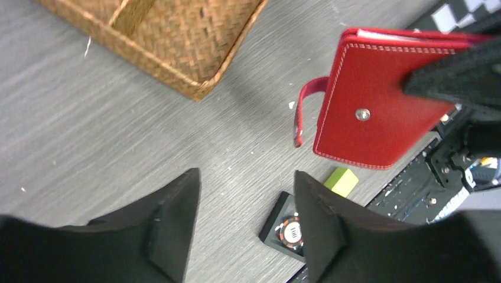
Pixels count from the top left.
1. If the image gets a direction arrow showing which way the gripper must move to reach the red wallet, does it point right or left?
right
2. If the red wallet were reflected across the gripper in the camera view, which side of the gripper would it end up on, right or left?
left
